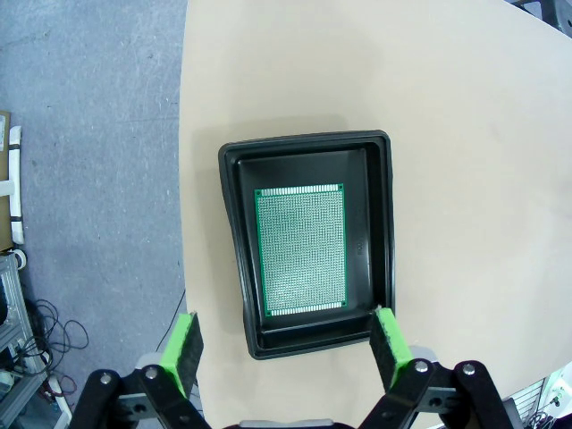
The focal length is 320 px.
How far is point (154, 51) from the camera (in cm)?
98.4
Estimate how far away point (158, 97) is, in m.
1.019
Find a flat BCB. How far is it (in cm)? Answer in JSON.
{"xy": [301, 251], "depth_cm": 28.8}
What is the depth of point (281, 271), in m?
0.288
